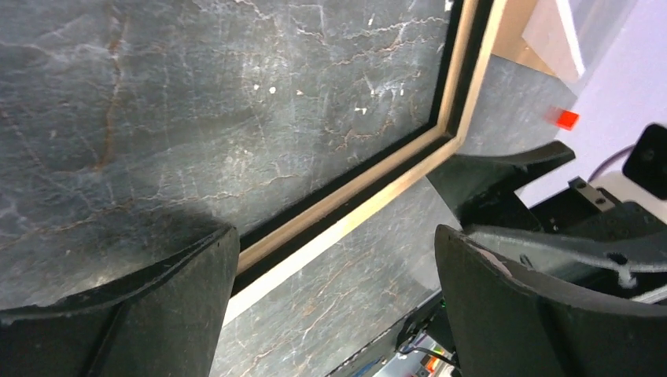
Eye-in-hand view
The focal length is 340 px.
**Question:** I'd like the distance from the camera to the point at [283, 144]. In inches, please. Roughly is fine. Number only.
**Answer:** 6

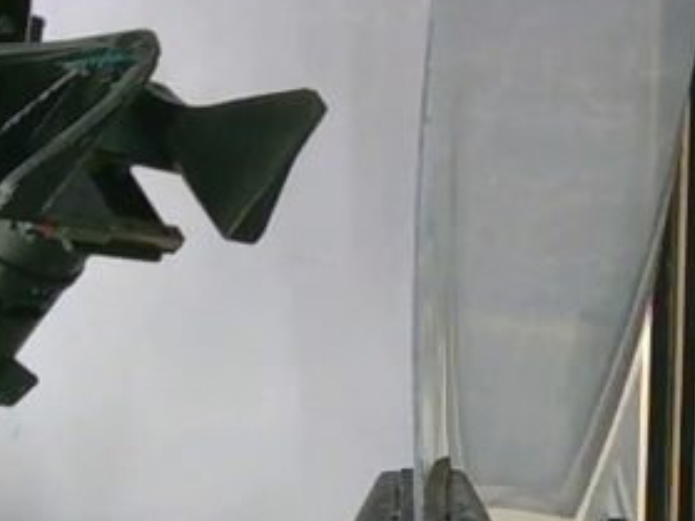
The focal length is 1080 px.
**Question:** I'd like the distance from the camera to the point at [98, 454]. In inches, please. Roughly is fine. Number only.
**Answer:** 34

